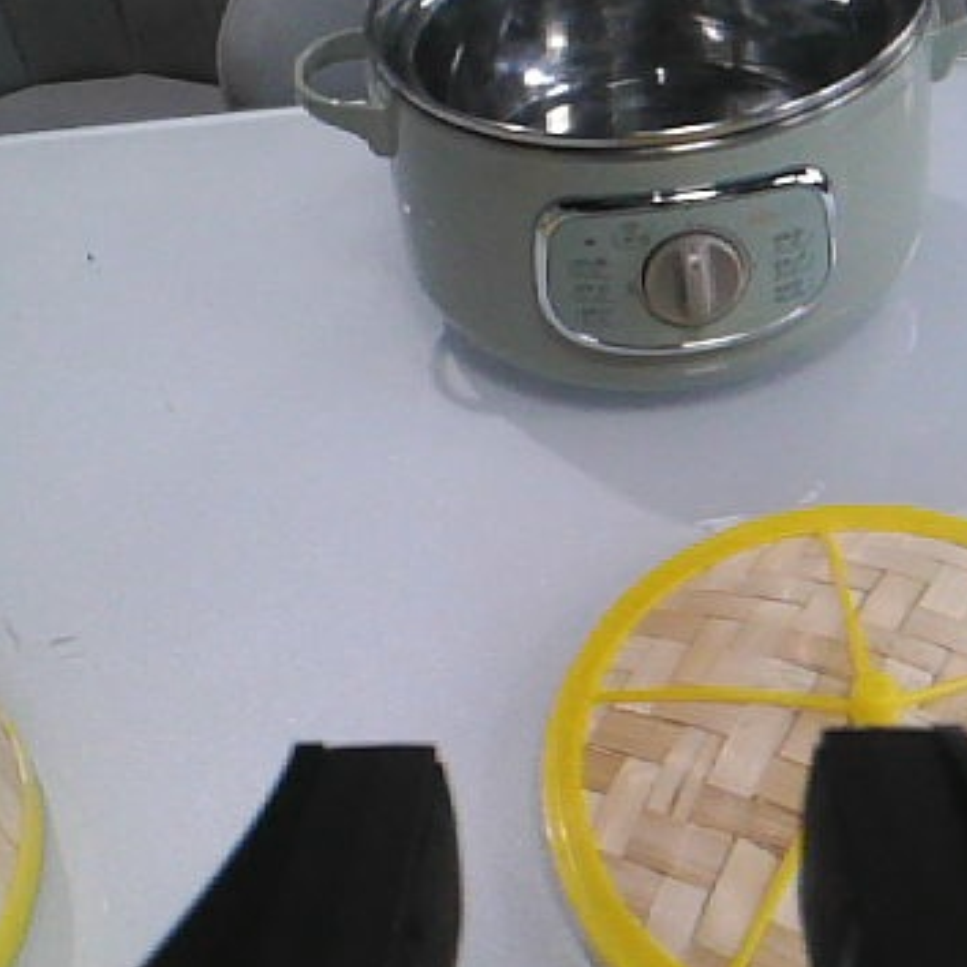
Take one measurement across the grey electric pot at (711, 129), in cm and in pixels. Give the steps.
Real size ≈ 25.4 cm
Opposite edges: (371, 10), (920, 218)
Apparent size = sqrt((920 - 371)^2 + (218 - 10)^2) = 587 px
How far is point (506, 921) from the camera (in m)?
0.44
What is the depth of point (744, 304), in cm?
54.0
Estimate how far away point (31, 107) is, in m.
1.46
